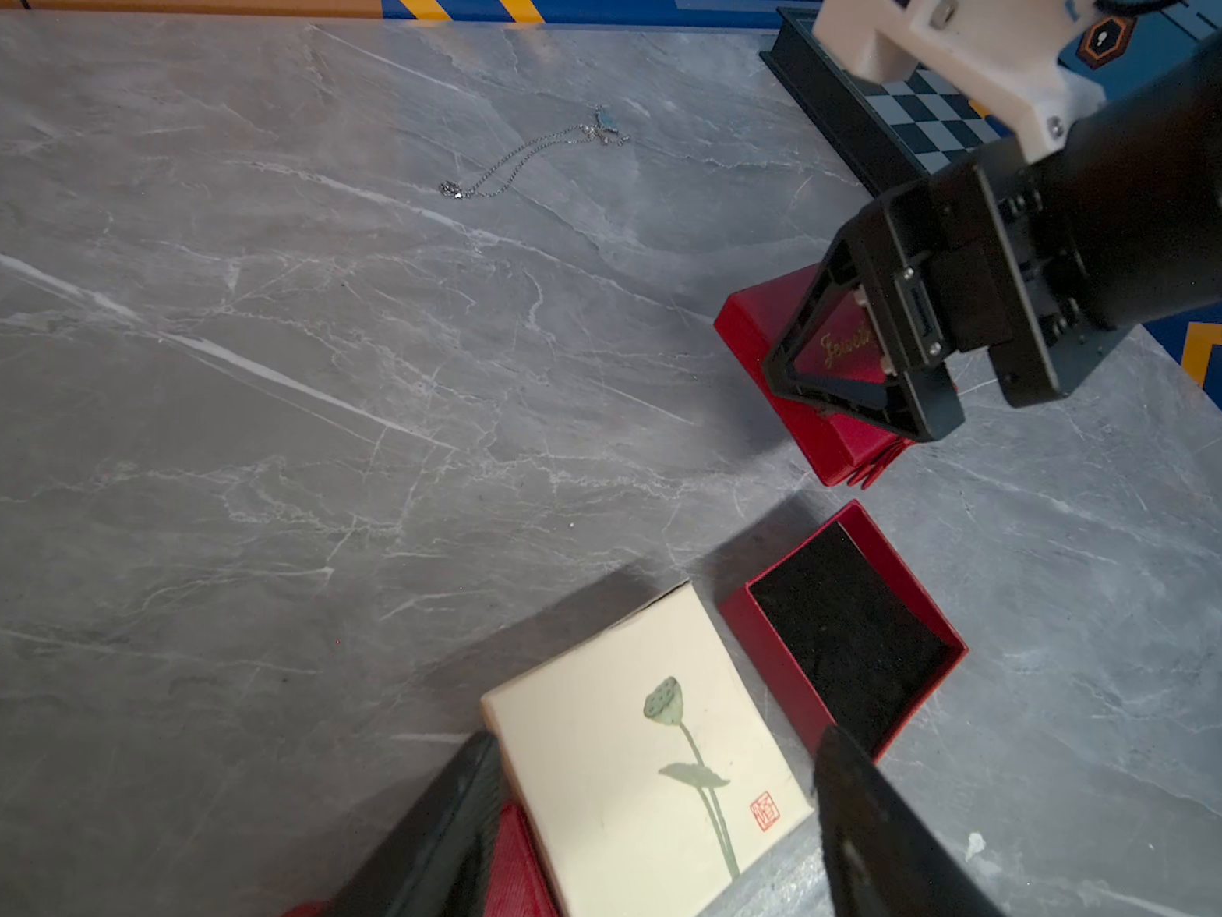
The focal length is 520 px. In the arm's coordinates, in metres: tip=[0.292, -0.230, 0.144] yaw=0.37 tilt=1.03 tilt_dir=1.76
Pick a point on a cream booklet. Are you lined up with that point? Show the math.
Cream booklet: pixel (659, 791)
Where the gripper would land if lowered vertically: (579, 772)
Offset right in the picture ≈ 0.027 m
Offset up in the picture ≈ -0.005 m
Picture right, in the arm's axes = (cos(yaw), sin(yaw)) = (cos(0.37), sin(0.37)) = (0.932, 0.362)
Picture up, in the arm's axes = (-sin(yaw), cos(yaw)) = (-0.362, 0.932)
Move = offset right × picture right + offset up × picture up = 0.027 × (0.932, 0.362) + (-0.005) × (-0.362, 0.932) = (0.027, 0.005) m
Goal = tip + move = (0.292, -0.230) + (0.027, 0.005) = (0.319, -0.225) m
Distance to move = √(0.027² + 0.005²) = 0.027 m
Lined up (within 0.02 m)? 0.027 ≥ 0.02, so no
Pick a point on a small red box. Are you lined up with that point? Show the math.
Small red box: pixel (795, 690)
Where the gripper would land if lowered vertically: (579, 772)
Offset right in the picture ≈ 0.094 m
Offset up in the picture ≈ 0.030 m
Picture right, in the arm's axes = (cos(yaw), sin(yaw)) = (cos(0.37), sin(0.37)) = (0.932, 0.362)
Picture up, in the arm's axes = (-sin(yaw), cos(yaw)) = (-0.362, 0.932)
Move = offset right × picture right + offset up × picture up = 0.094 × (0.932, 0.362) + 0.030 × (-0.362, 0.932) = (0.077, 0.062) m
Goal = tip + move = (0.292, -0.230) + (0.077, 0.062) = (0.369, -0.168) m
Distance to move = √(0.077² + 0.062²) = 0.099 m
Lined up (within 0.02 m)? 0.099 ≥ 0.02, so no
